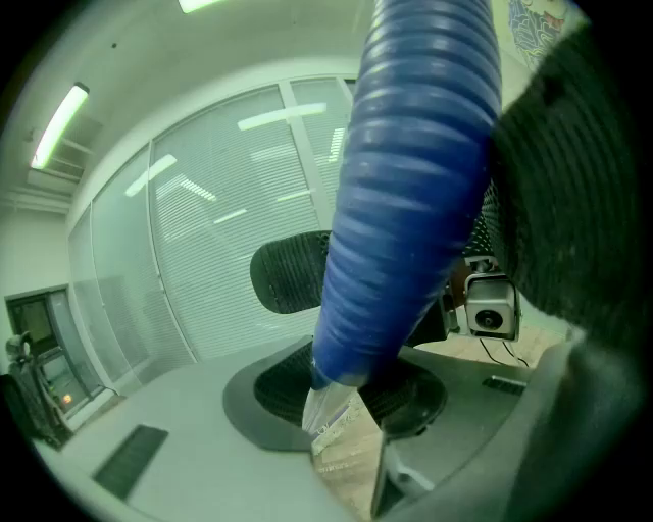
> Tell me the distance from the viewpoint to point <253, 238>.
86.1 cm
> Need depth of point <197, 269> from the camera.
81.9 cm
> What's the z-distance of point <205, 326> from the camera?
84.7 cm
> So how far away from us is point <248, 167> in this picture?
82.7 cm
